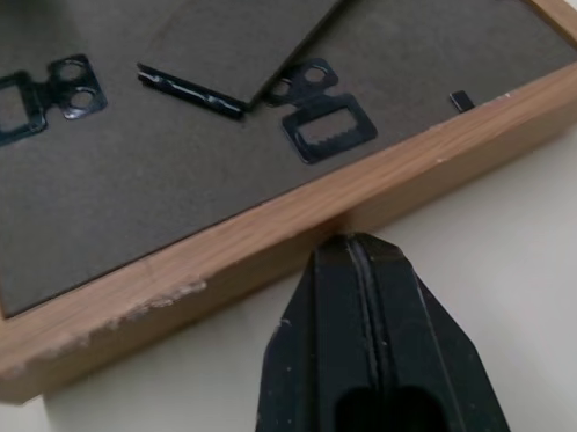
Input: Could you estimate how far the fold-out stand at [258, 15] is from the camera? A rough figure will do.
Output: Roughly 117 millimetres
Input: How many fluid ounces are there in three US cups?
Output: Three US cups hold 24 US fluid ounces.
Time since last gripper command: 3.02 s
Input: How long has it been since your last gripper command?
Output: 3.02 seconds
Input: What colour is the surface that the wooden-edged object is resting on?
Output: It is a plain off-white colour.
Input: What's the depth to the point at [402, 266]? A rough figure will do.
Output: Roughly 75 millimetres
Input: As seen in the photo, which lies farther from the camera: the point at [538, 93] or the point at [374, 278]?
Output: The point at [538, 93]
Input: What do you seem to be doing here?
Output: Handling a picture frame lying face down
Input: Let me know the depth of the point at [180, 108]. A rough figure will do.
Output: Roughly 106 millimetres
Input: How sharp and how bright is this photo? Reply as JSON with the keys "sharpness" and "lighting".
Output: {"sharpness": "slightly soft", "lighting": "somewhat dim"}
